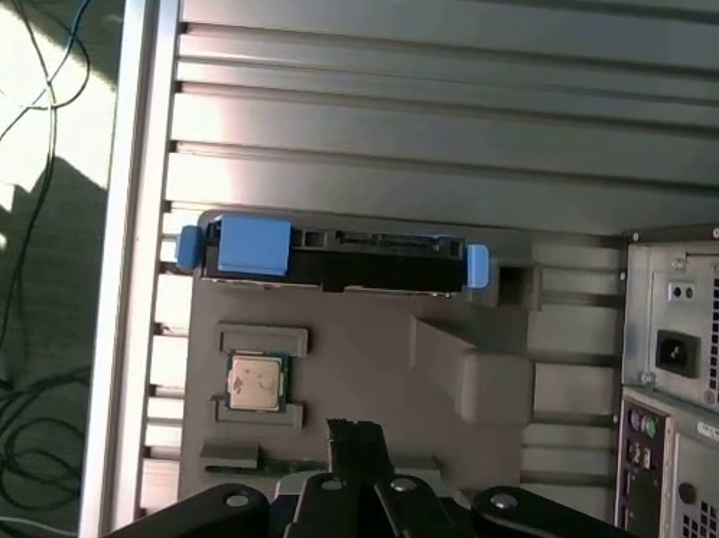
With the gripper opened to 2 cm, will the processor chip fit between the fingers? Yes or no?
no
